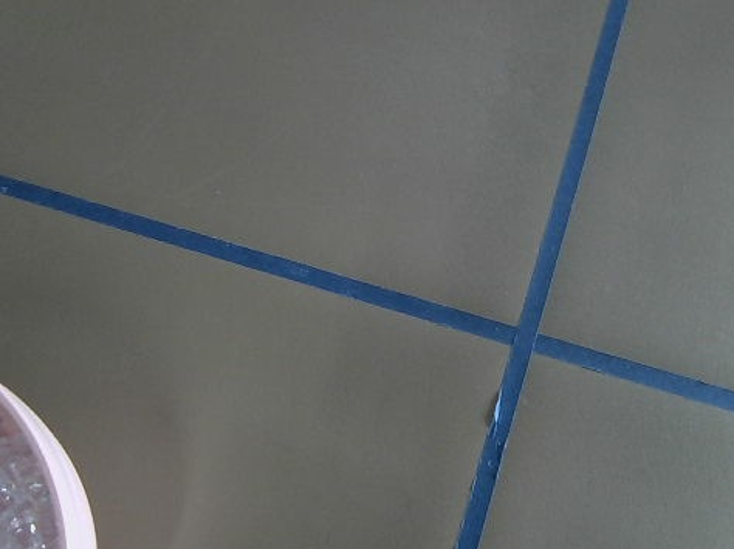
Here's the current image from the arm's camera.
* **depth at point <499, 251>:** 37.2 centimeters
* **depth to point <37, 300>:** 37.8 centimeters
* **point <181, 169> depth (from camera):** 39.6 centimeters
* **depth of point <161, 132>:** 40.3 centimeters
